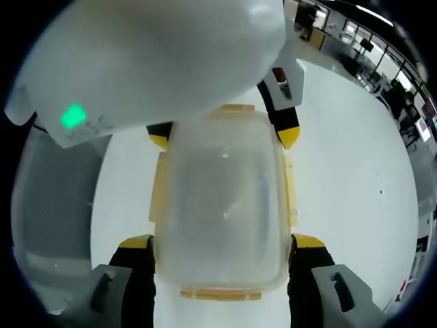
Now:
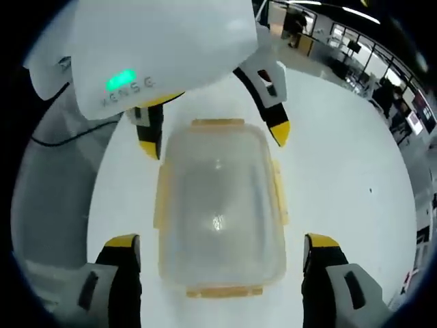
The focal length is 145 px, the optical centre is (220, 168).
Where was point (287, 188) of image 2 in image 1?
[297, 185]
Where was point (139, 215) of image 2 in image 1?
[143, 206]
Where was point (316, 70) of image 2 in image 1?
[327, 64]
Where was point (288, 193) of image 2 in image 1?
[298, 190]
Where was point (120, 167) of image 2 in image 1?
[124, 155]
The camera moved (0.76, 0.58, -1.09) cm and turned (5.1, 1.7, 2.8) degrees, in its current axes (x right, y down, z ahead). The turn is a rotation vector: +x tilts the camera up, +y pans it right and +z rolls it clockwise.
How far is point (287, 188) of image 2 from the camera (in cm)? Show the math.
Same point in image 1: (297, 185)
Lens distortion: too large to triangulate
Depth ≈ 20.5 cm
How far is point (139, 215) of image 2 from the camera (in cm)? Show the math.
Same point in image 1: (143, 206)
Lens distortion: too large to triangulate
Depth ≈ 18.3 cm
